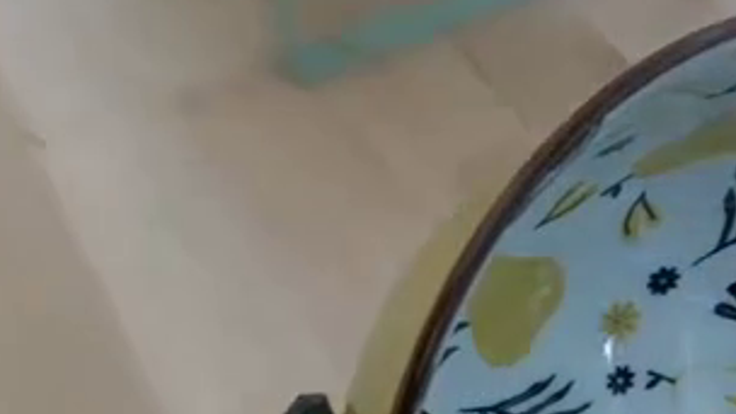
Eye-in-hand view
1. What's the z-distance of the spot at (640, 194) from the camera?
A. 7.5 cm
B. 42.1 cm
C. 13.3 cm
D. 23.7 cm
C. 13.3 cm
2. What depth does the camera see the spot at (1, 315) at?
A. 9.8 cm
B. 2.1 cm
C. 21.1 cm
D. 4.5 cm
C. 21.1 cm
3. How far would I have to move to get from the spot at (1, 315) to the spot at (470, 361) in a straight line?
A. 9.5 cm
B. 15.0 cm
B. 15.0 cm
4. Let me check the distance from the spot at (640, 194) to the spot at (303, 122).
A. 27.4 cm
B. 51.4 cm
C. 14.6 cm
C. 14.6 cm
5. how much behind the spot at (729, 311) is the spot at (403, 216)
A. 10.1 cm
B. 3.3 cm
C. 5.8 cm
A. 10.1 cm
